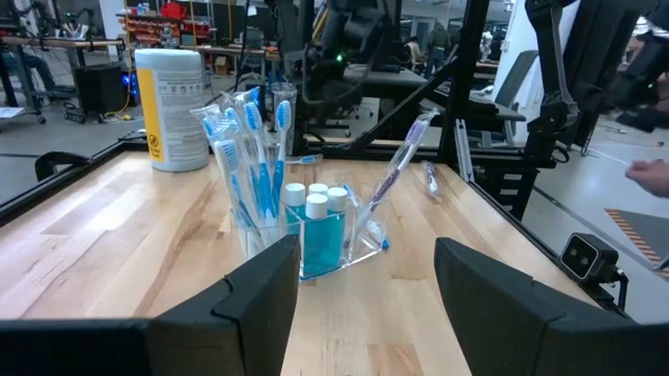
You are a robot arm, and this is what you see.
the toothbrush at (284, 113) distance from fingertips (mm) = 274
